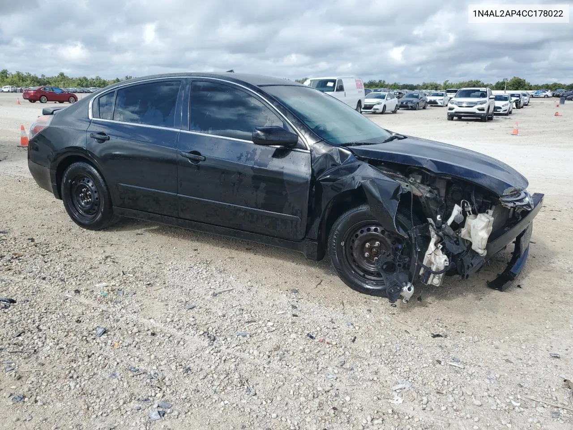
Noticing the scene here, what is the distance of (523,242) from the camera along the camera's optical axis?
14.6ft

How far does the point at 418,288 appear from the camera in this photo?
4254 millimetres

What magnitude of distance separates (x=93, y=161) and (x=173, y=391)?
3.16 meters

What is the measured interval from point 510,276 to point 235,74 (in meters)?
3.27

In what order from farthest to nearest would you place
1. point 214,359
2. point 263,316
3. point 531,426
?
point 263,316
point 214,359
point 531,426

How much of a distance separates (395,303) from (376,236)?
580 millimetres

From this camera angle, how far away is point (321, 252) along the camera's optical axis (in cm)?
423

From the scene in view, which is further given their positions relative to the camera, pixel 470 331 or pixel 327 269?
pixel 327 269

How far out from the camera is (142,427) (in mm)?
2510

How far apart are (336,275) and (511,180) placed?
5.69 ft

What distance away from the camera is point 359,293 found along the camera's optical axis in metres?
4.13

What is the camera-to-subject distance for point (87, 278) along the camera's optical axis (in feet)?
14.0

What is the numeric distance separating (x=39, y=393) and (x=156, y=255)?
87.3 inches

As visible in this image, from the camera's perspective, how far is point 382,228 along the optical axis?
3.90m

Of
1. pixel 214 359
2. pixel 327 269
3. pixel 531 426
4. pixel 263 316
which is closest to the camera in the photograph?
pixel 531 426

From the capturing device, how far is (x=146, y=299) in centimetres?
393

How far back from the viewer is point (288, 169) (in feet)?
13.4

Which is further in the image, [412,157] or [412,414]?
[412,157]

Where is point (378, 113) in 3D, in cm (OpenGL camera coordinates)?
(618, 680, -3206)

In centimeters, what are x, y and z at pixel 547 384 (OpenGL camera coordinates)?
(160, -104, -294)

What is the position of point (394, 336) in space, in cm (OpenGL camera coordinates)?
(78, -88, -348)

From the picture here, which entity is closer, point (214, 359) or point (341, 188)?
point (214, 359)

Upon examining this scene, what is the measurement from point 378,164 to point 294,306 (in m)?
1.38
